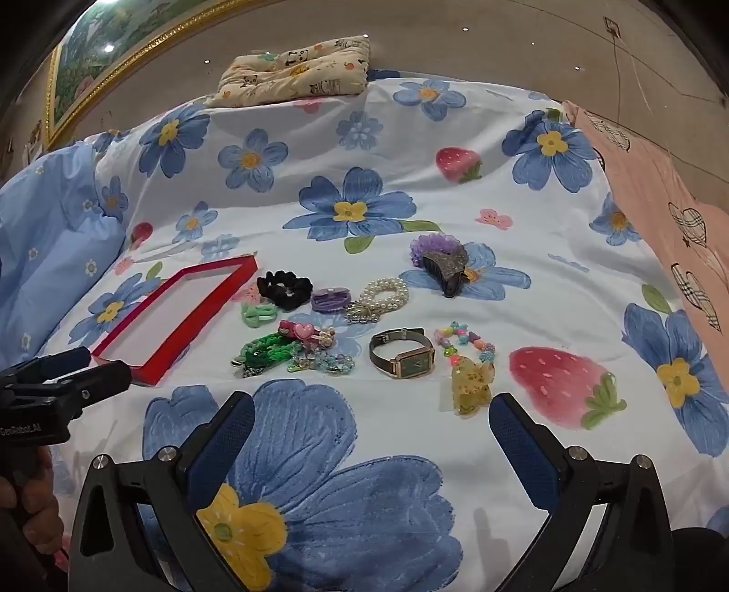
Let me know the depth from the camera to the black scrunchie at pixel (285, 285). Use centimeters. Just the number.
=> 38.3
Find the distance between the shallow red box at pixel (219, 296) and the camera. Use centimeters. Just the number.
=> 37.4
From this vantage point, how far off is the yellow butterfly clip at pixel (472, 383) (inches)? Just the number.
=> 7.8
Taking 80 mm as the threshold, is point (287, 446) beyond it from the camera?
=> yes
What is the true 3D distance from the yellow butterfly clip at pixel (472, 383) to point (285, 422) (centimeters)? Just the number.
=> 14.5
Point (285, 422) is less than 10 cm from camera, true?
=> no
